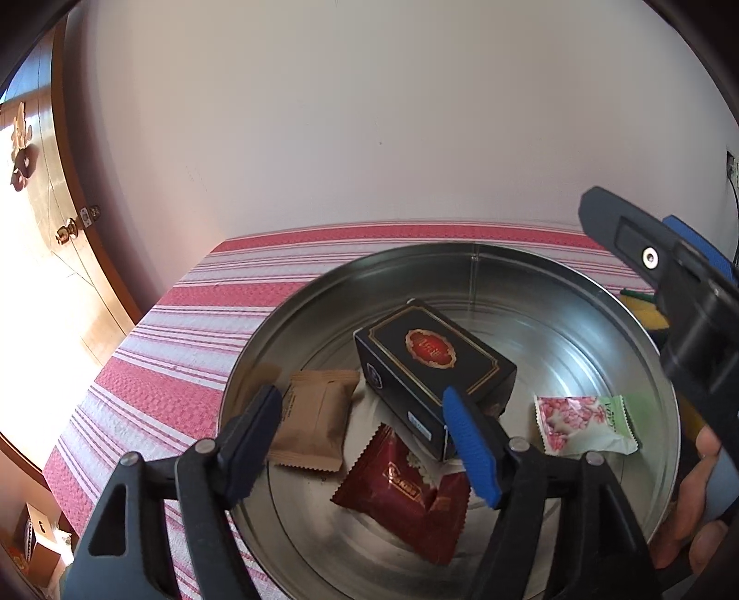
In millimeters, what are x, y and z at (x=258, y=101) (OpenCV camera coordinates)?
(-180, -374, 367)

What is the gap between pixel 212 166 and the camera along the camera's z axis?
1.513 ft

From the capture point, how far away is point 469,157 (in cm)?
37.9

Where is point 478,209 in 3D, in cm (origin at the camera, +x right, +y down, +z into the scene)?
(20.0, -18.2, 43.4)

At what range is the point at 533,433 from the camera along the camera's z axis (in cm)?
14.7

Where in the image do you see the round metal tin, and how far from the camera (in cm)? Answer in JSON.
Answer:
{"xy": [601, 295], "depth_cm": 14.8}

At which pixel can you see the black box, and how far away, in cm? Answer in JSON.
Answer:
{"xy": [429, 364], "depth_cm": 14.6}

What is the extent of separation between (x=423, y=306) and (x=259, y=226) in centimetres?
47.2

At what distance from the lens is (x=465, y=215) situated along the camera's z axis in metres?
0.446

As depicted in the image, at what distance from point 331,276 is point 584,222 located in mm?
478

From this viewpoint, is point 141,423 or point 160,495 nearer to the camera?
point 160,495

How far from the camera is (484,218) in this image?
1.442 feet

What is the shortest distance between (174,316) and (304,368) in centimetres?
26.2

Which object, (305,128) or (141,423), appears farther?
(305,128)

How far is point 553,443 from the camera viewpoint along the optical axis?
0.125 meters

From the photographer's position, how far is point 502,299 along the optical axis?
0.230 metres

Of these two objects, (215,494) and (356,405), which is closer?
(215,494)

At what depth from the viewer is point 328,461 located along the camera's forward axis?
5.81 inches

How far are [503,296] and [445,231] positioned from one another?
0.206m
